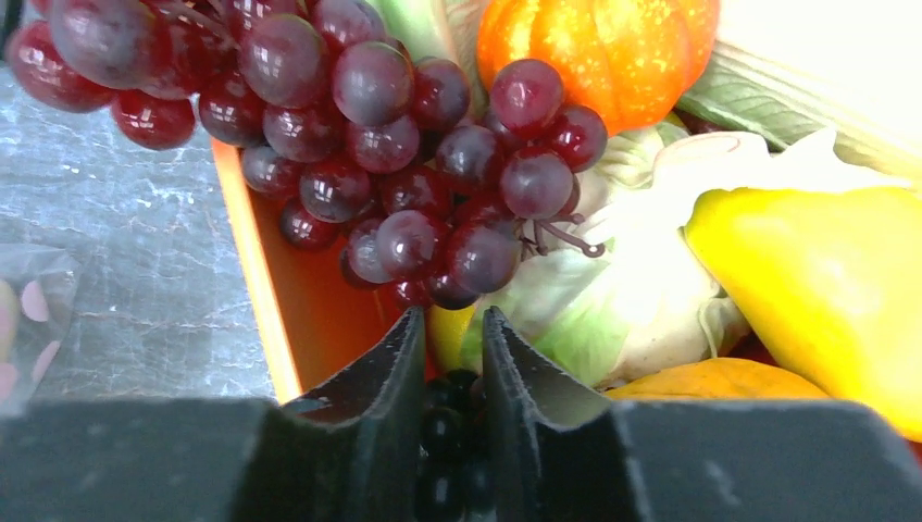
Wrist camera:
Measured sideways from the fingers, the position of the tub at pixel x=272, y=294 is 2.1 inches left.
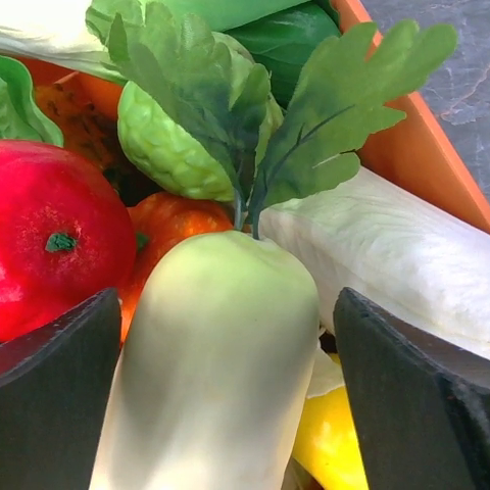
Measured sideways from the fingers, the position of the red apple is 2.5 inches left.
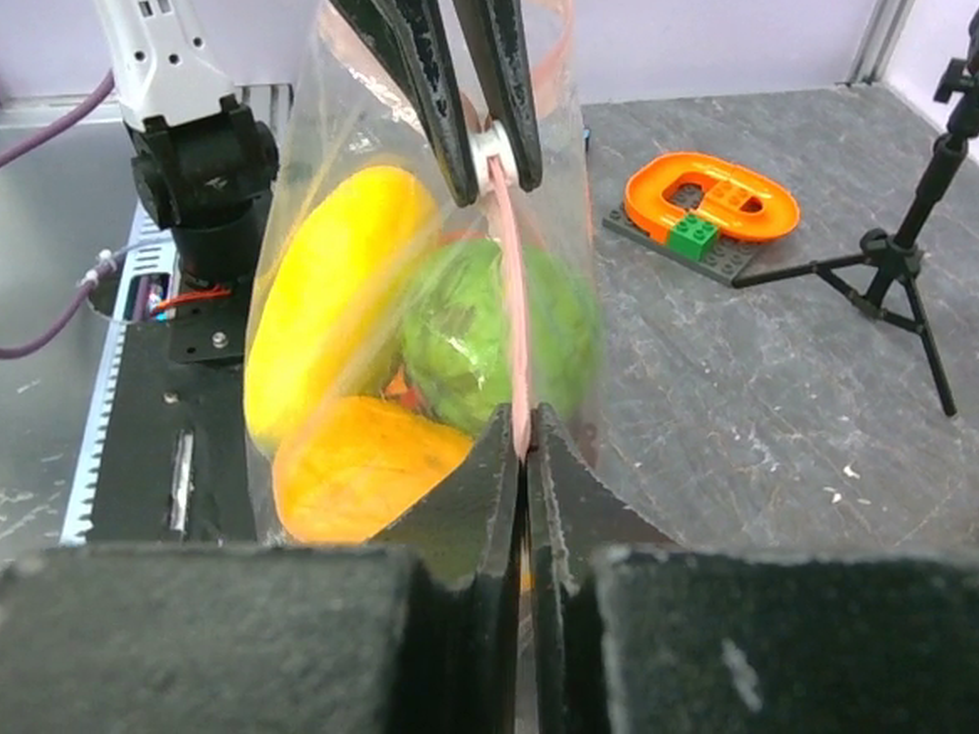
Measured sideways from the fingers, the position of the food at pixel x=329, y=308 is 2.4 inches left.
